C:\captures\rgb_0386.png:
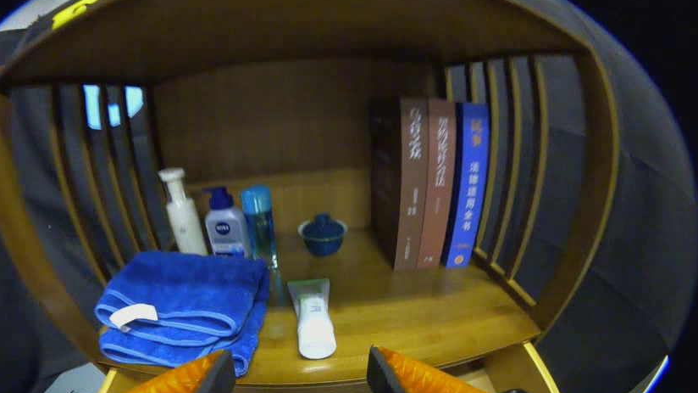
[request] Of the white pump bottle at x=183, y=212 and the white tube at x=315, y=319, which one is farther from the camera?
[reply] the white pump bottle
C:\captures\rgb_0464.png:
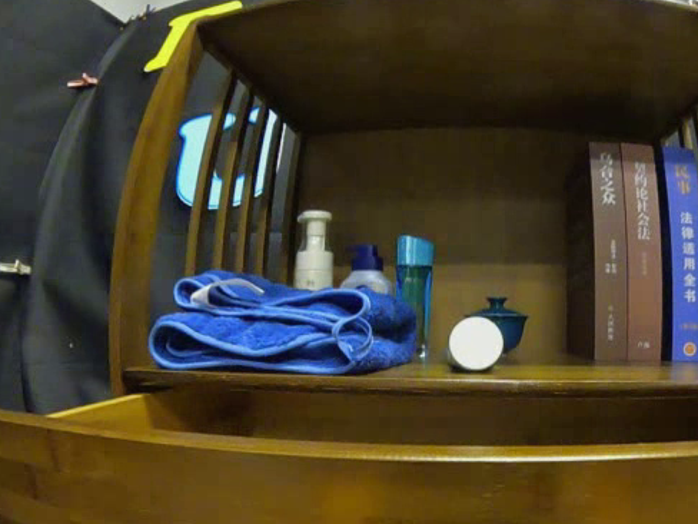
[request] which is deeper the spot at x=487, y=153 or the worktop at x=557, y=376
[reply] the spot at x=487, y=153
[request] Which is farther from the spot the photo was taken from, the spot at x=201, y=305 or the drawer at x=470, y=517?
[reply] the spot at x=201, y=305
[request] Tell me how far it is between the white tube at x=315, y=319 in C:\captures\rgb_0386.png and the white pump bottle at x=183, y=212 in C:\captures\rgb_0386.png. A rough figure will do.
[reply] 249 mm
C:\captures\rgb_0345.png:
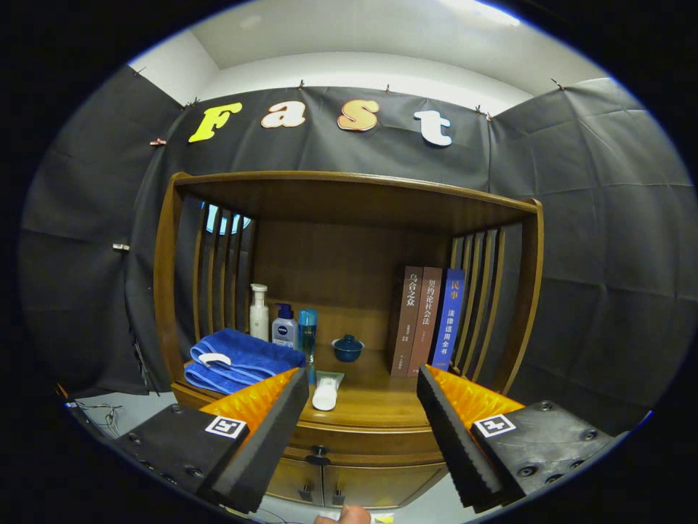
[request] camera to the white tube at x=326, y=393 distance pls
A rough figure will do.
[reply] 316 mm
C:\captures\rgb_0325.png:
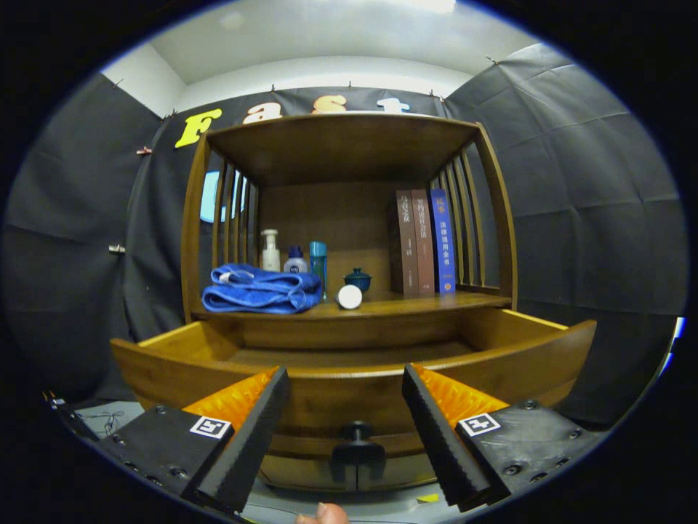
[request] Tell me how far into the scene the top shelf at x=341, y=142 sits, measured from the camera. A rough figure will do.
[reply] 438 mm
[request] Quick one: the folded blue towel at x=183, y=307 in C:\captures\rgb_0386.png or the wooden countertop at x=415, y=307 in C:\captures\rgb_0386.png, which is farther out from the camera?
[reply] the wooden countertop
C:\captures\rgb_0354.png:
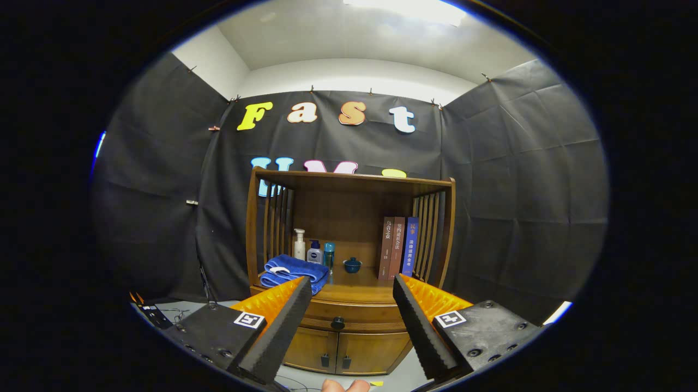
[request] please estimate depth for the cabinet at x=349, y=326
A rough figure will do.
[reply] 385 mm
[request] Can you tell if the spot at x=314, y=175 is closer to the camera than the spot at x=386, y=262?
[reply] yes
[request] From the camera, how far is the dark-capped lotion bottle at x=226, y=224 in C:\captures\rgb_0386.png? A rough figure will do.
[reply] 376 mm
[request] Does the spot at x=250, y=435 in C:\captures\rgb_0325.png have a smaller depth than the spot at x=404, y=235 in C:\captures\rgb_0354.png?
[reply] yes
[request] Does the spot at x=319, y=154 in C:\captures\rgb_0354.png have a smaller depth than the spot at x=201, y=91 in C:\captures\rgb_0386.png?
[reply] no
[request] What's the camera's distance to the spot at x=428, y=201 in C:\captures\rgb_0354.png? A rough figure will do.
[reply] 597 mm
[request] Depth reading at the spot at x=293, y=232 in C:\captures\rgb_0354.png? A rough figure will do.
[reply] 755 mm
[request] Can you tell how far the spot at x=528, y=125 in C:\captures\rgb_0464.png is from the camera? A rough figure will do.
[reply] 616 mm
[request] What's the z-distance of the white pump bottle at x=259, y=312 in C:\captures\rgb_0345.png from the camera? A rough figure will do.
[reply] 487 mm
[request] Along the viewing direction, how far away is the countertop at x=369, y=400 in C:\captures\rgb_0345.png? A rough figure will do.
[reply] 336 mm
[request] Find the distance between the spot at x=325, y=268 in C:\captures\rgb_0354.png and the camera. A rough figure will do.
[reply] 547 mm
